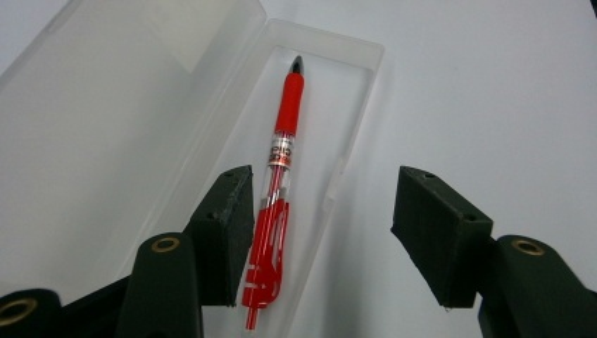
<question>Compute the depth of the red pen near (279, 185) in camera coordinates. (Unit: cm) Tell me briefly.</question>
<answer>Looking through the camera, the red pen near (279, 185) is about 15cm away.</answer>
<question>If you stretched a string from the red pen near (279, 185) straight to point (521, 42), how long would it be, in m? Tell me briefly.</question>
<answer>Going straight from the red pen near (279, 185) to point (521, 42) covers 0.18m.</answer>
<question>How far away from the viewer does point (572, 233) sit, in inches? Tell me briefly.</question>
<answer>Looking through the camera, point (572, 233) is about 6in away.</answer>
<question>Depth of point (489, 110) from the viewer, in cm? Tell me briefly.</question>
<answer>From where the picture was taken, point (489, 110) is about 17cm away.</answer>
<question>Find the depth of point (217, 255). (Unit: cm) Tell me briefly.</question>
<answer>Measured from the camera, point (217, 255) is 7cm away.</answer>
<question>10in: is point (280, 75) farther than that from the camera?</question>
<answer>No.</answer>
